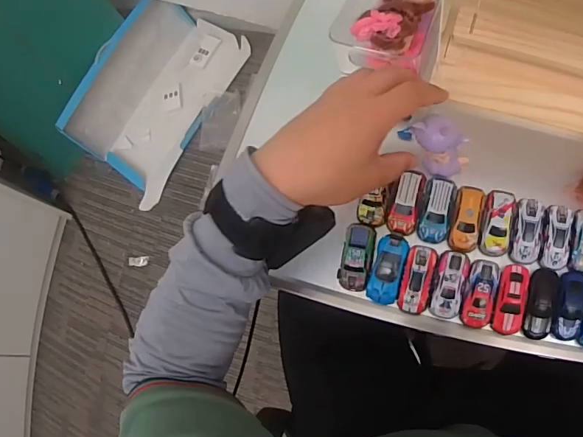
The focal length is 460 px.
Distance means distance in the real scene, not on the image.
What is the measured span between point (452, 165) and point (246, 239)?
0.726 ft

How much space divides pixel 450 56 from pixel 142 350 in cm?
42.8

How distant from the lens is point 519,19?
0.40m

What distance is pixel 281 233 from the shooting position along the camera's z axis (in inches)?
14.07

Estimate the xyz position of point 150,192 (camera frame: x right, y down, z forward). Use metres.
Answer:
(-0.424, -0.065, 1.308)

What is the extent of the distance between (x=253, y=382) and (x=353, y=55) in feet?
3.00

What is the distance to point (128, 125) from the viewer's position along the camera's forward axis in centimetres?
139.2

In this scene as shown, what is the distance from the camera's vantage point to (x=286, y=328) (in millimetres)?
596

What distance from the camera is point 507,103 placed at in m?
0.43

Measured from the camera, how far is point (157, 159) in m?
1.33

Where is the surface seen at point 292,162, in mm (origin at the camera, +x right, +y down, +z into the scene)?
(0, -38, 311)

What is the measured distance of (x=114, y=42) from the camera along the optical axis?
4.187ft

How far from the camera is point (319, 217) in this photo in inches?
14.43

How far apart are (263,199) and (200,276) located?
0.253 ft

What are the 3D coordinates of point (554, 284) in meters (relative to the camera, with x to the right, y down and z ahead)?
(0.245, 0.070, 0.378)

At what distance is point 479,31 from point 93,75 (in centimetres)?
121.2

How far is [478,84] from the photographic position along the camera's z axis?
443mm
